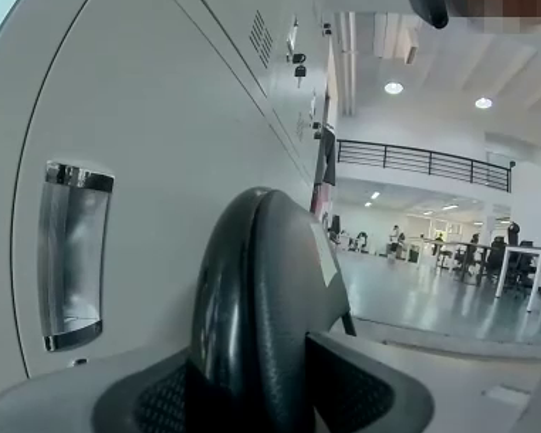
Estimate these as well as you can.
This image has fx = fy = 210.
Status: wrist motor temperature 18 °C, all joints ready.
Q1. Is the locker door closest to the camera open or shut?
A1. The nearest locker door is shut.

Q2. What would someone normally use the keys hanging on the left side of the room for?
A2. They are normally used to lock and unlock the locker doors.

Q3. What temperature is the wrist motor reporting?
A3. The wrist motor is reporting 18 °C.

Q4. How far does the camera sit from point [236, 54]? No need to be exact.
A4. 0.2 metres

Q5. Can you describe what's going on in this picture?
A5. A black object sits between the gripper's jaws, right beside a bank of pale lockers with handles and locks. Beyond it is a bright, open room with a shiny floor, desks, chairs and a few people in the distance. A railing runs along an upper level at the back.

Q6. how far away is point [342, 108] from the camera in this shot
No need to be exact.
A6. 7.2 metres

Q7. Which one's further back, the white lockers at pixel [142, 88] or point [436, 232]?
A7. point [436, 232]

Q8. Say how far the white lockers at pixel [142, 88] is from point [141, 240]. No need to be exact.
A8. 0.1 metres

